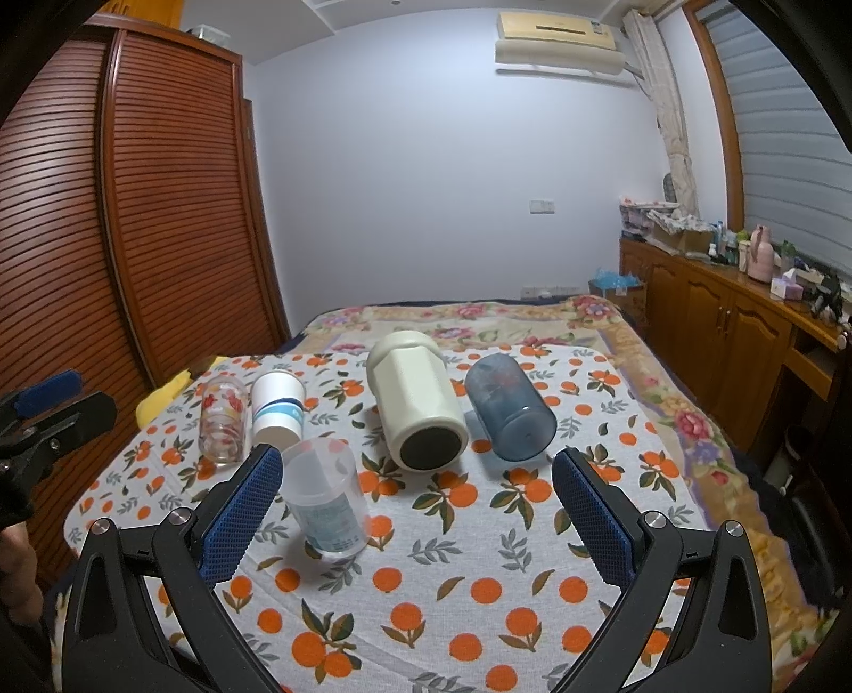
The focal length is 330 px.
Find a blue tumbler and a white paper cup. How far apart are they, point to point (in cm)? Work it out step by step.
Blue tumbler: pixel (519, 424), depth ≈ 26.1 cm
White paper cup: pixel (276, 393), depth ≈ 32.5 cm
Difference in the image plane ≈ 23.6 cm
Depth difference = 32.5 − 26.1 = 6.4 cm
Straight-line distance = √(difference in the image plane² + depth difference²) = √(23.6² + 6.4²) = 24.5 cm
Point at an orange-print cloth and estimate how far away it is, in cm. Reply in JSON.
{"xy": [474, 586], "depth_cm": 18.1}
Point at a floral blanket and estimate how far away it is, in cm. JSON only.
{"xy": [584, 321], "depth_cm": 118.4}
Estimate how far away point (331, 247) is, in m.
2.249
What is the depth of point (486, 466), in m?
0.286
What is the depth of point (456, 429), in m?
0.264
